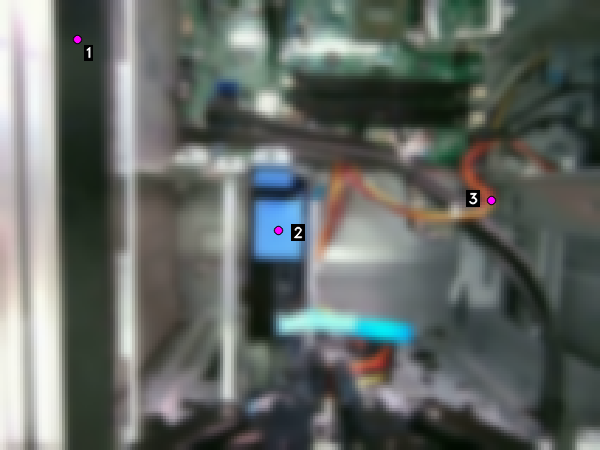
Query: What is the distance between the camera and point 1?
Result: around 137 mm
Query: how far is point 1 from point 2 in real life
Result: around 106 mm
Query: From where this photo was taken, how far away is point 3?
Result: around 241 mm
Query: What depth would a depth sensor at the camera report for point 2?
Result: around 164 mm
